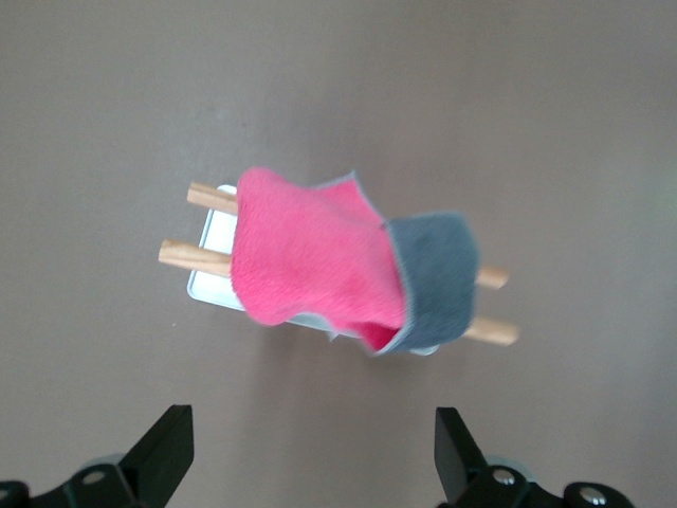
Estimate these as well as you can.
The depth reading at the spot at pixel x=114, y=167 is 14.0 inches.
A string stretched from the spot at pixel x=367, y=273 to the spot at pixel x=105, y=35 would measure 12.7 inches.
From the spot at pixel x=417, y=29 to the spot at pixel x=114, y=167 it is 12.5 inches.
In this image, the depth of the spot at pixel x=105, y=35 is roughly 14.0 inches.
